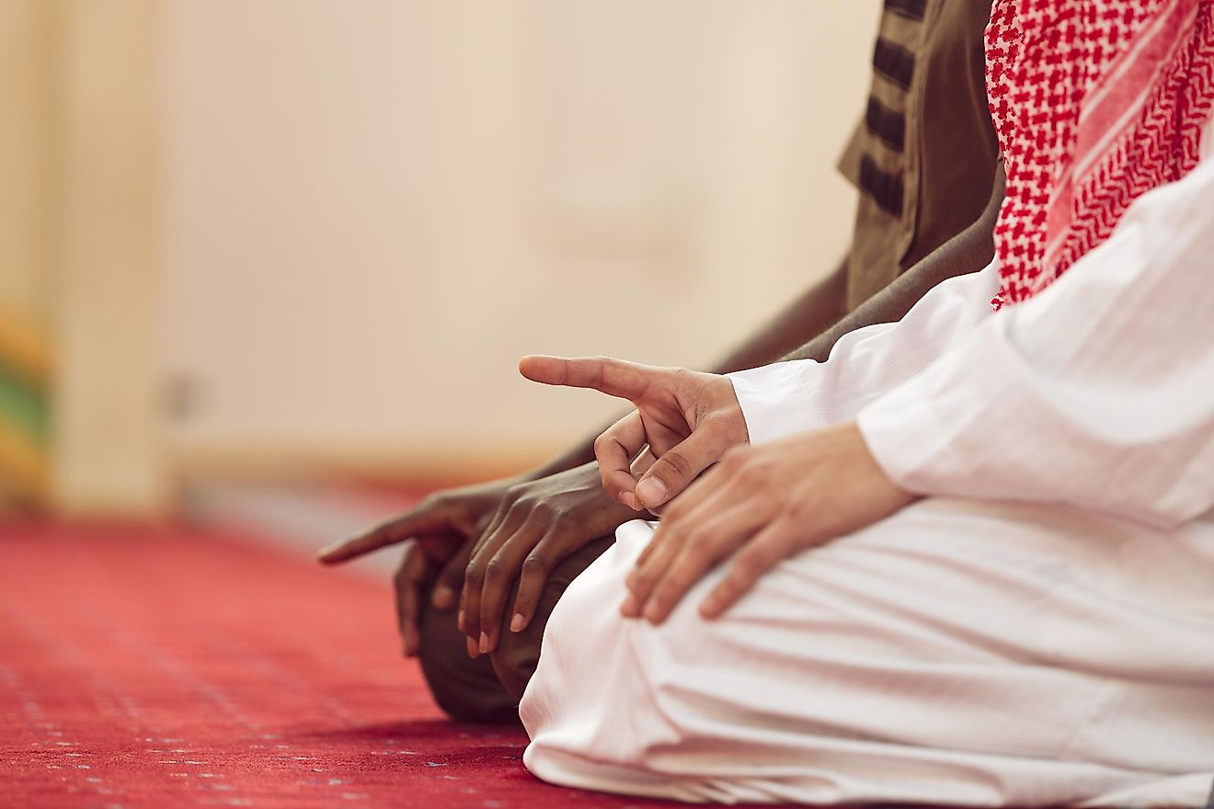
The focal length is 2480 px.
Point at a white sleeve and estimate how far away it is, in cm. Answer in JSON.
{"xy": [862, 363], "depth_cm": 140.0}
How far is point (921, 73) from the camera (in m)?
1.646
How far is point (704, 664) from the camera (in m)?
1.197
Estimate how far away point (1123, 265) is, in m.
1.191
